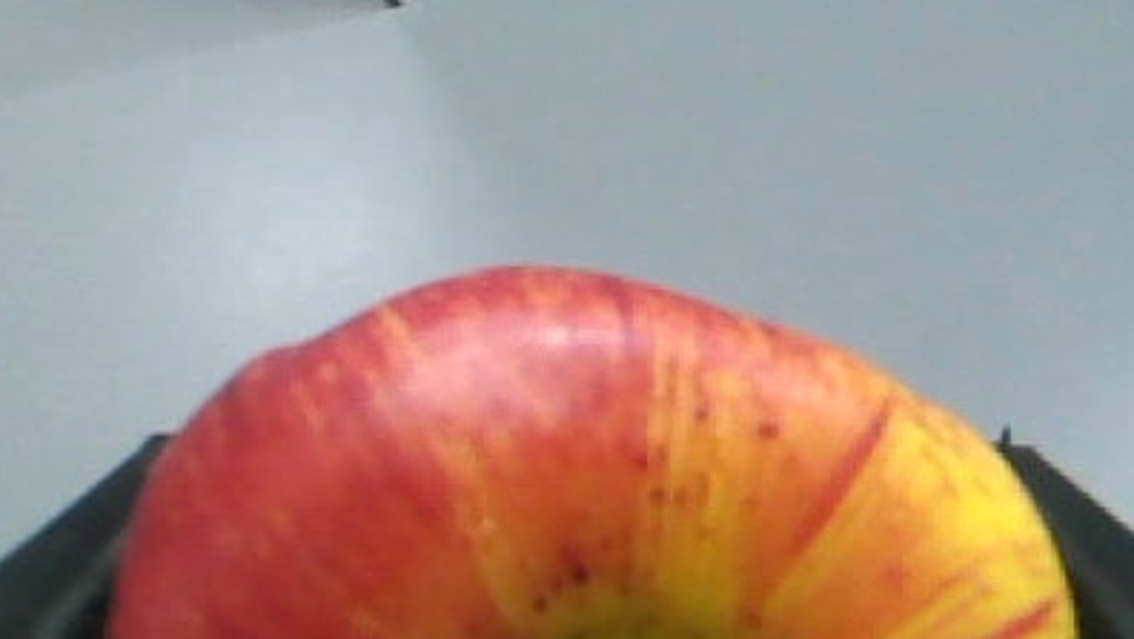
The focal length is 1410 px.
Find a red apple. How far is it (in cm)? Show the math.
Pixel: (554, 591)
Endpoints: (115, 594), (1066, 594)
Size in the image = 1066 - 115 = 951 px
Actual size ≈ 6.0 cm
Depth = focal length · actual size / size in the image = 1410 · 6.0 / 951 = 8.9 cm
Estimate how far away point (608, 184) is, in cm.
144.2
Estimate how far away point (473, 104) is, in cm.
151.1
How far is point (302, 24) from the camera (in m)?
1.584
